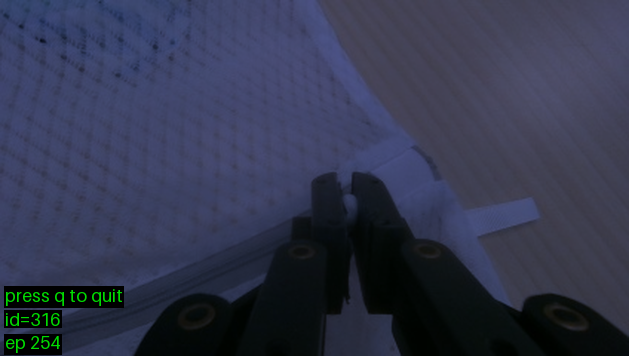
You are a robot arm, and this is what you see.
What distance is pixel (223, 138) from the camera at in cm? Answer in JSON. {"estimate_cm": 13.2}
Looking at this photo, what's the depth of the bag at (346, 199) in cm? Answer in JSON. {"estimate_cm": 9.1}
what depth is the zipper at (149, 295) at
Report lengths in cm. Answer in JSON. {"estimate_cm": 9.2}
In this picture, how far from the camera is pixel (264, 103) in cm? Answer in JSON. {"estimate_cm": 13.9}
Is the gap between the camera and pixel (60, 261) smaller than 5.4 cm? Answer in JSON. {"estimate": false}
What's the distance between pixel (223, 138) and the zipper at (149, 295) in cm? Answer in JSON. {"estimate_cm": 6.5}
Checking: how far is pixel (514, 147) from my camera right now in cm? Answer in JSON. {"estimate_cm": 15.0}
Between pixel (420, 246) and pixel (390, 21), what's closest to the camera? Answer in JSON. {"estimate": "pixel (420, 246)"}
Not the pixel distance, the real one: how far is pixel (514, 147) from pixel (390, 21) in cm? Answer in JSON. {"estimate_cm": 8.6}
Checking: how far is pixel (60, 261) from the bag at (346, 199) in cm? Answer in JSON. {"estimate_cm": 10.1}
